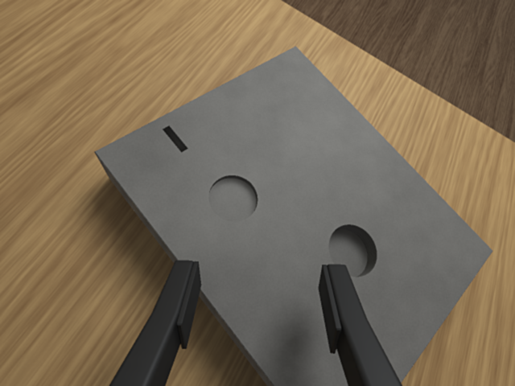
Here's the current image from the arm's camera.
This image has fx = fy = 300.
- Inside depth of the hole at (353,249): 11 millimeters
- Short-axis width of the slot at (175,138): 5 millimeters
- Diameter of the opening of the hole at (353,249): 33 millimeters
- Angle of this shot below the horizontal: 65 deg
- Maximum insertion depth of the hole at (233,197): 4 millimeters
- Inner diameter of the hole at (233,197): 31 millimeters
